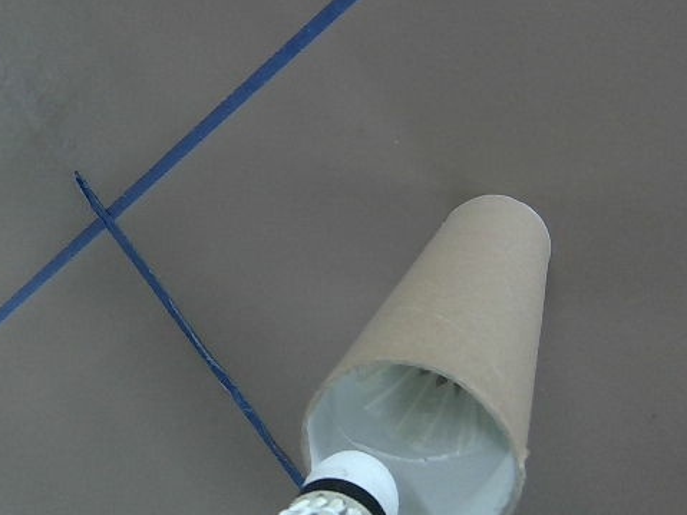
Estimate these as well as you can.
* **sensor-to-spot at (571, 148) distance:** 37.3 cm.
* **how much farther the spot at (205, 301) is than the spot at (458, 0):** 11.1 cm.
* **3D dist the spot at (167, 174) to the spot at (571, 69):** 26.2 cm.
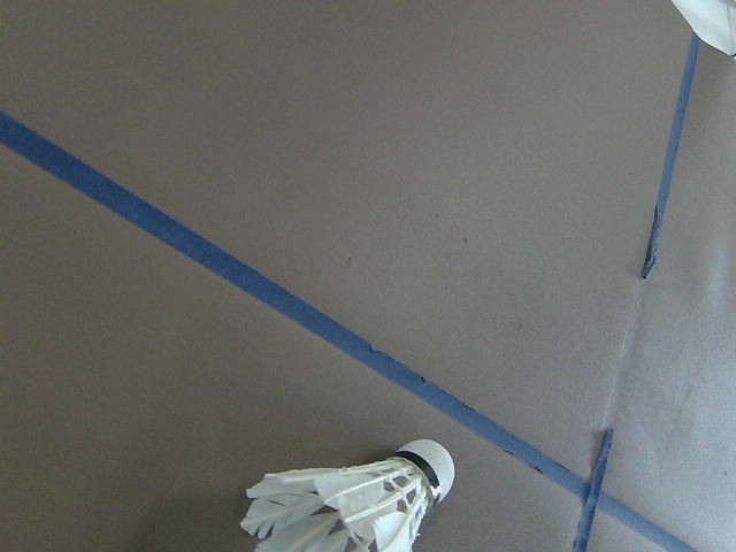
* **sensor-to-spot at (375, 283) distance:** 25.8 cm.
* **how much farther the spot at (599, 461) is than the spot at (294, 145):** 7.9 cm.
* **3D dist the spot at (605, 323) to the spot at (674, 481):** 12.1 cm.
